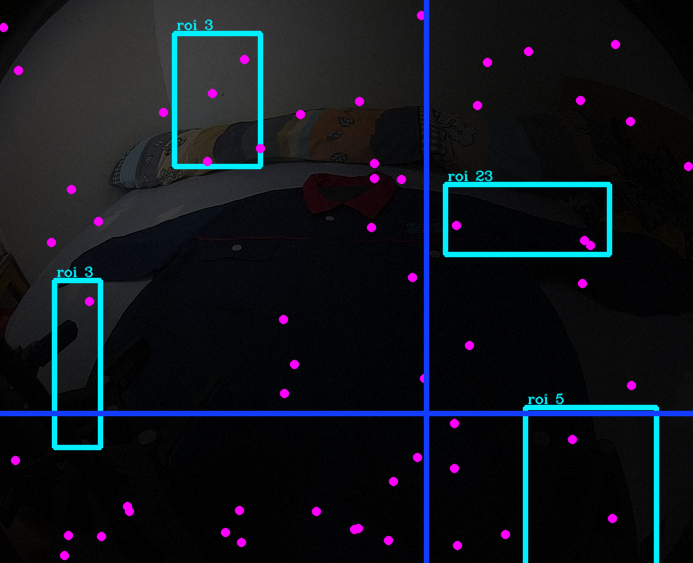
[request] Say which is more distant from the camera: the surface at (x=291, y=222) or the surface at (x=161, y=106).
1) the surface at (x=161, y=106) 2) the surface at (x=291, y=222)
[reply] 1
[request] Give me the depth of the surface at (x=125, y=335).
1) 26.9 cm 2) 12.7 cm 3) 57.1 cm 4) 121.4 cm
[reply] 1
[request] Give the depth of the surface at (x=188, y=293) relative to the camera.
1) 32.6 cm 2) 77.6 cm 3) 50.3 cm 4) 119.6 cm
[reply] 1
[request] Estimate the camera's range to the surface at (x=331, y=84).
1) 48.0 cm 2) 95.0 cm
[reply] 2
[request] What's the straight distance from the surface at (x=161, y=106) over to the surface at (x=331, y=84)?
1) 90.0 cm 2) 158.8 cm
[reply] 1
